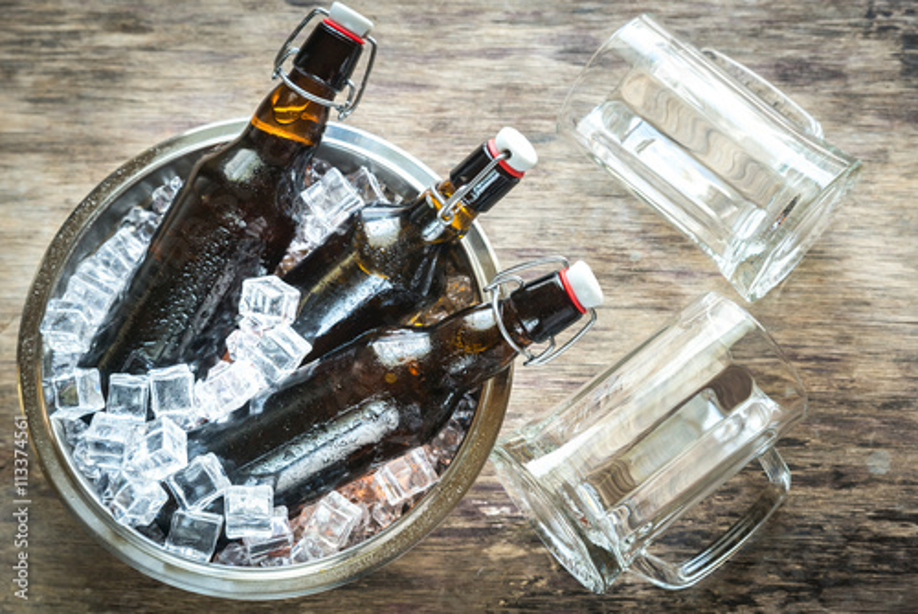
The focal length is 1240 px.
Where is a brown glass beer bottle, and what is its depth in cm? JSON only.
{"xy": [388, 392], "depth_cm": 60.6}
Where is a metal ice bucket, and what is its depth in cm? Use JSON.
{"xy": [78, 484], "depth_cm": 58.8}
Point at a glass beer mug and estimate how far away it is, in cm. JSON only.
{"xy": [658, 445], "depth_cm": 63.1}
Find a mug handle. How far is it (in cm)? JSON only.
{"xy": [726, 539], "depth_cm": 64.3}
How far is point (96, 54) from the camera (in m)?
0.72
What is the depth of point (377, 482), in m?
0.63
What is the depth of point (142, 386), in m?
0.61
